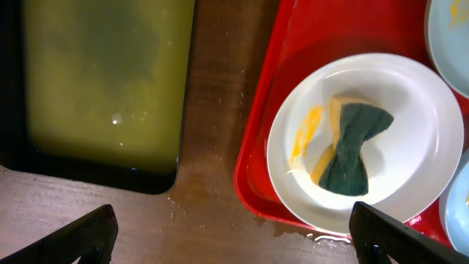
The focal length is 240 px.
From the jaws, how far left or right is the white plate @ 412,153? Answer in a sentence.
The arm's lateral step to align the jaws with the white plate @ 412,153 is 19.0 cm right.
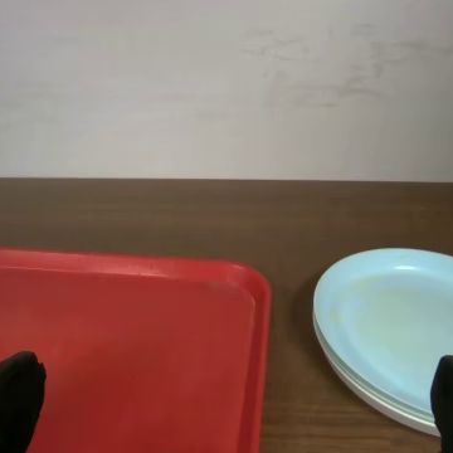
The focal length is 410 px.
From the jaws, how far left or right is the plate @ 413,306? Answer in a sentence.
The arm's lateral step to align the jaws with the plate @ 413,306 is 15.4 cm right.
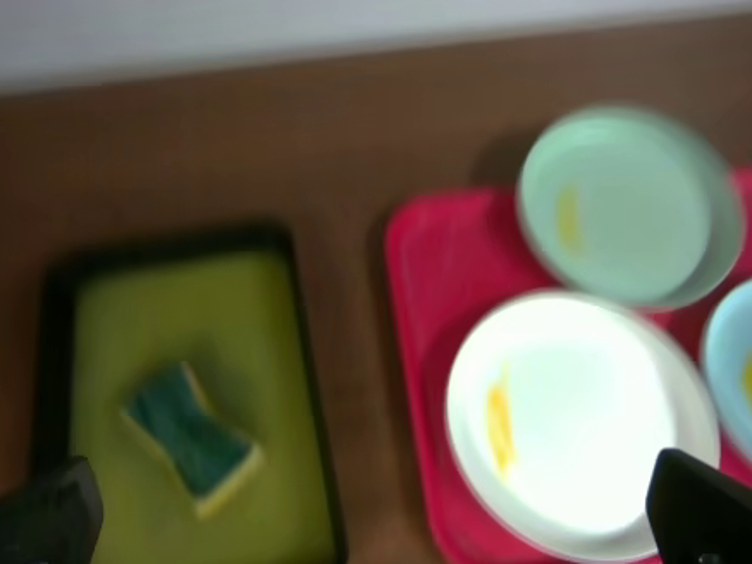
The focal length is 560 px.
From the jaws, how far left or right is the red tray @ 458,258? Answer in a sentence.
The arm's lateral step to align the jaws with the red tray @ 458,258 is 6.7 cm right.
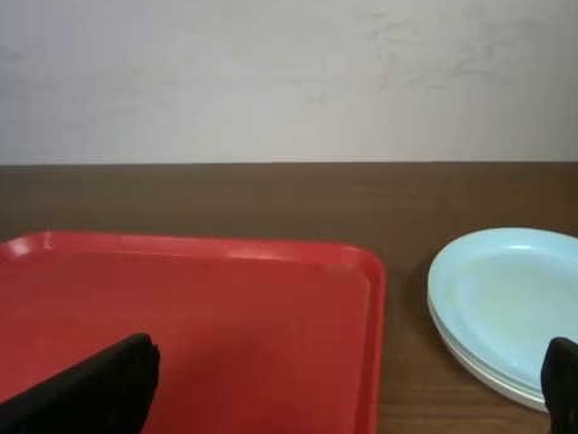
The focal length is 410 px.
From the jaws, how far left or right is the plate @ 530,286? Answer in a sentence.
The arm's lateral step to align the jaws with the plate @ 530,286 is 15.9 cm right.
